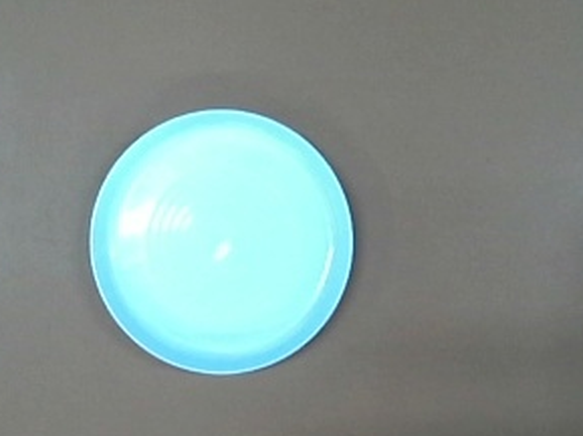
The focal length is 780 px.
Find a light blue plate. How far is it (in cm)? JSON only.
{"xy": [222, 233], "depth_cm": 56.0}
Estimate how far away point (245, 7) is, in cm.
55.8
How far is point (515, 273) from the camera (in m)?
0.570
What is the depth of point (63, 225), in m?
0.567
